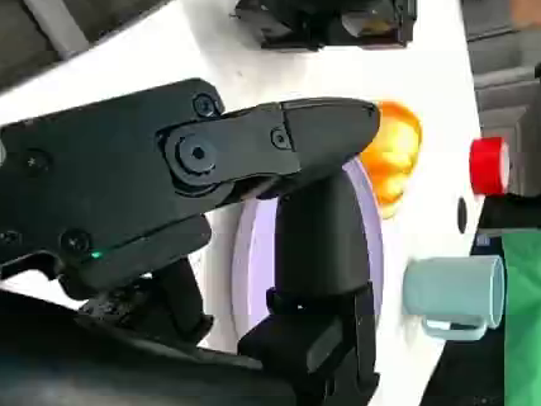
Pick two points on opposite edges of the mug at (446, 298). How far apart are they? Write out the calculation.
Real size ≈ 11.1 cm
Opposite edges: (403, 298), (503, 298)
Size in the image = 503 - 403 = 100 px
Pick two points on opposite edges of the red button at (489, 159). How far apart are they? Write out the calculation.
Real size ≈ 9.4 cm
Opposite edges: (489, 137), (489, 196)
Size in the image = 196 - 137 = 59 px
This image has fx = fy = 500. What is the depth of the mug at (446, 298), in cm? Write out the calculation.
Depth = focal length * real size / size in the image = 500 * 11.1 / 100 = 55.5 cm
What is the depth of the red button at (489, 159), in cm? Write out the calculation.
Depth = focal length * real size / size in the image = 500 * 9.4 / 59 = 79.7 cm
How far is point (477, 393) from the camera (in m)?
0.956
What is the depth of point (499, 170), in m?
0.783
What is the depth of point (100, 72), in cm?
20.7
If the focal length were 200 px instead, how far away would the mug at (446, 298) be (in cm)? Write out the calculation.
Depth = focal length * real size / size in the image = 200 * 11.1 / 100 = 22.2 cm
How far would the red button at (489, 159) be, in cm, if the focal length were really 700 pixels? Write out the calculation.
Depth = focal length * real size / size in the image = 700 * 9.4 / 59 = 111.5 cm
